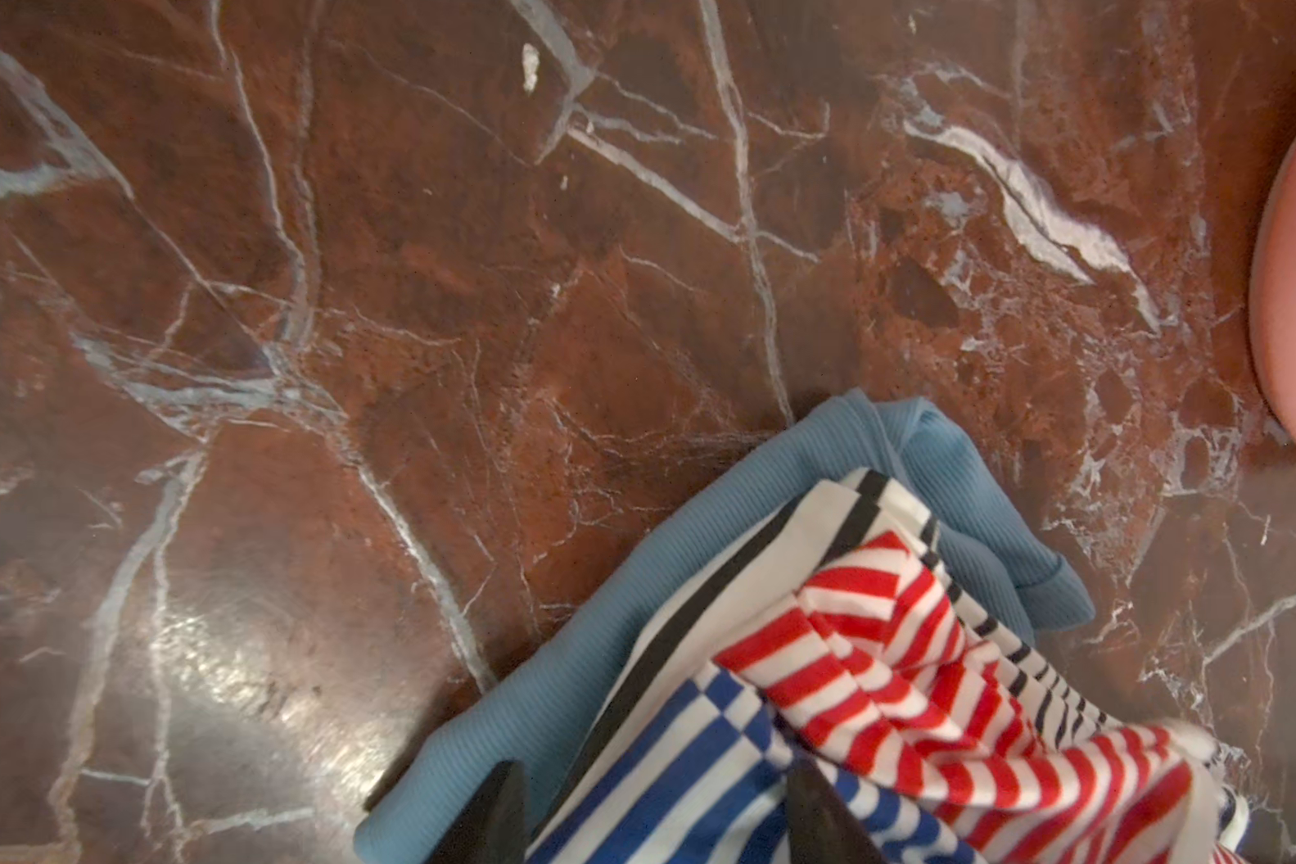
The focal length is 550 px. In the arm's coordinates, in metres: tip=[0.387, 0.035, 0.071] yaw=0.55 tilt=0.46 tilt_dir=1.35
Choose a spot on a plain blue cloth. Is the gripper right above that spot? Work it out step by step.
Plain blue cloth: at (527, 724)
Spot straight below the gripper: (653, 789)
Gap right in the picture ≈ -0.017 m
Gap up in the picture ≈ -0.011 m (measured in the arm's xy plane; from this camera angle, the point appears above the landing spot)
Picture right, in the arm's axes = (cos(yaw), sin(yaw)) = (cos(0.55), sin(0.55)) = (0.853, 0.523)
Picture up, in the arm's axes = (-sin(yaw), cos(yaw)) = (-0.523, 0.853)
Move = gap right × picture right + gap up × picture up = -0.017 × (0.853, 0.523) + (-0.011) × (-0.523, 0.853) = (-0.009, -0.018) m
New position = tip + move = (0.387, 0.035) + (-0.009, -0.018) = (0.378, 0.017) m
Length of the move = √((-0.009)² + (-0.018)²) = 0.02012 m
Lined up (within 0.02 m)? 0.02012 ≥ 0.02, so no
